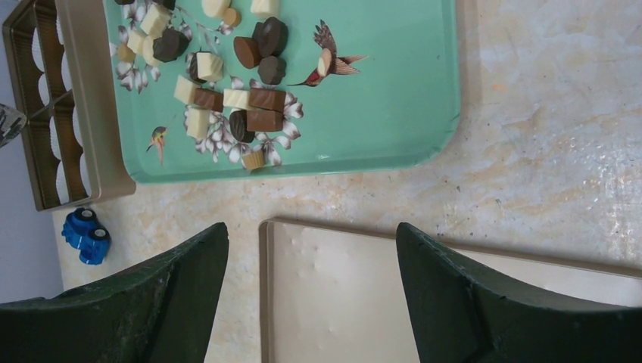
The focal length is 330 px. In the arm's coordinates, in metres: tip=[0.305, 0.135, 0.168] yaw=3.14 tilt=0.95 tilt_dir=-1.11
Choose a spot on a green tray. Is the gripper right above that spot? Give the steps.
Green tray: pixel (371, 121)
Where the gripper would land: (409, 200)
Error right in the picture ≈ -0.032 m
Error up in the picture ≈ 0.068 m
Picture right, in the arm's axes = (cos(yaw), sin(yaw)) = (cos(3.14), sin(3.14)) = (-1.000, 0.002)
Picture up, in the arm's axes = (-sin(yaw), cos(yaw)) = (-0.002, -1.000)
Move = error right * picture right + error up * picture up = -0.032 * (-1.000, 0.002) + 0.068 * (-0.002, -1.000) = (0.032, -0.068) m
Target = tip + move = (0.305, 0.135) + (0.032, -0.068) = (0.337, 0.067) m
Length of the move = sqrt(0.032^2 + (-0.068)^2) = 0.075 m
Lined up (within 0.02 m)? 0.075 >= 0.02, so no
